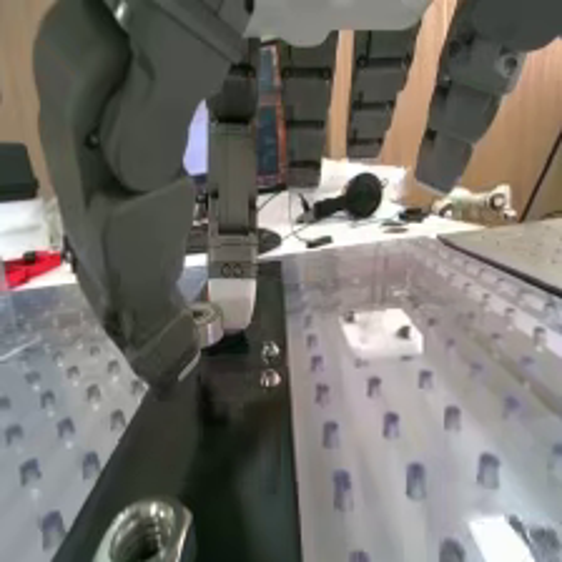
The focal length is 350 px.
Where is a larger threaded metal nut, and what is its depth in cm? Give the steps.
Location: (144, 533)
Endpoints: (109, 529), (194, 529)
Span in the image = 194 - 109 = 85 px
True span ≈ 1.9 cm
Depth = focal length * true span / span in the image = 350 * 1.9 / 85 = 7.8 cm
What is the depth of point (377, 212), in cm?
103.5
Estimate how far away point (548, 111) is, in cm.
252.8
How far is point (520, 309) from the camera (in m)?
0.210
